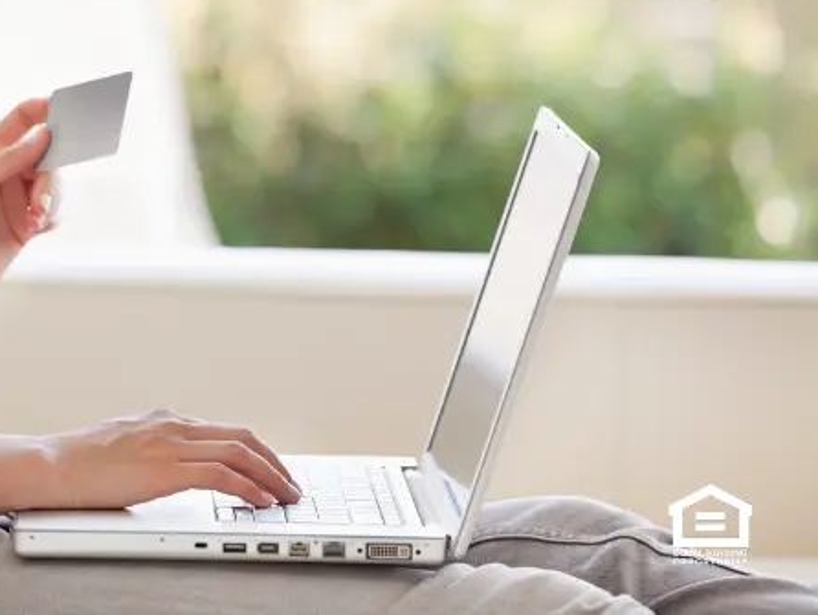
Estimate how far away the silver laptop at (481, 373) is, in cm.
214.8
